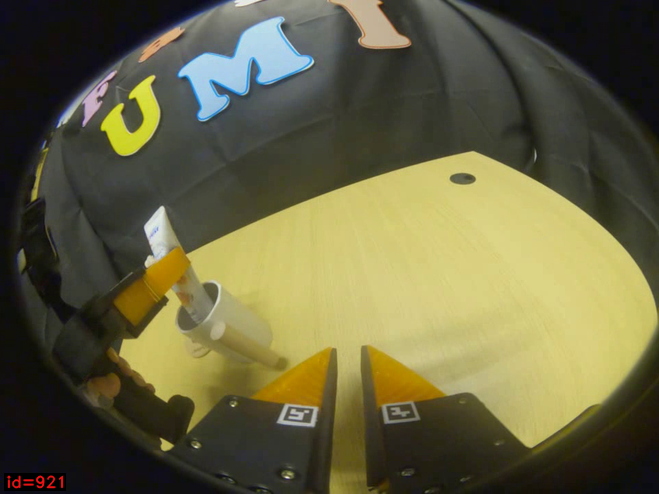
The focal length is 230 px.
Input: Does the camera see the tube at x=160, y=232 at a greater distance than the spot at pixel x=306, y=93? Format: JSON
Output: {"result": false}
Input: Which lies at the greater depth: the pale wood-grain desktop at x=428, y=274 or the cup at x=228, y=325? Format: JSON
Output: {"result": "pale wood-grain desktop"}
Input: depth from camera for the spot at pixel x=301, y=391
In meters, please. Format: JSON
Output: {"result_m": 0.086}
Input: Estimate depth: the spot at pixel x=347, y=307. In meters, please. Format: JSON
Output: {"result_m": 0.256}
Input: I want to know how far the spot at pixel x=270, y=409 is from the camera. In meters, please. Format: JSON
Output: {"result_m": 0.063}
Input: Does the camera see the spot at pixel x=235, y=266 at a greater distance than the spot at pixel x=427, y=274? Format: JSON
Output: {"result": true}
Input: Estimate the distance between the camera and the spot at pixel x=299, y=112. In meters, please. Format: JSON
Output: {"result_m": 0.445}
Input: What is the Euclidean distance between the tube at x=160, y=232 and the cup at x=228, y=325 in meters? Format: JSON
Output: {"result_m": 0.117}
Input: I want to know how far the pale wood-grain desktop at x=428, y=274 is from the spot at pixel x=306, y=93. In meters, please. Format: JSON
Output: {"result_m": 0.524}
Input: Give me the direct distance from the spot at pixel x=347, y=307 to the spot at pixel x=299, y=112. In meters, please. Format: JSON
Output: {"result_m": 0.507}
